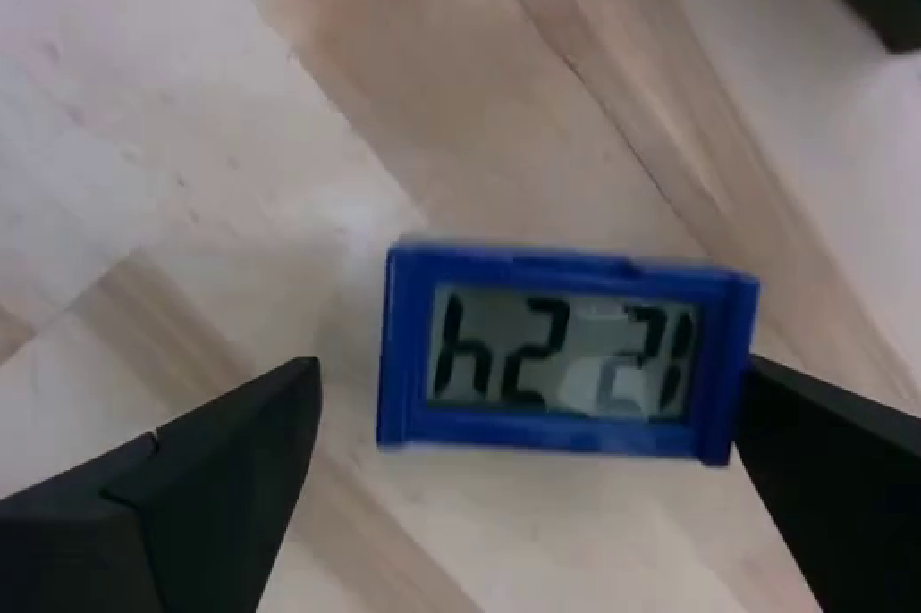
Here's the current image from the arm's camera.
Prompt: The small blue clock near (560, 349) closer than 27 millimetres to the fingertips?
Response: yep

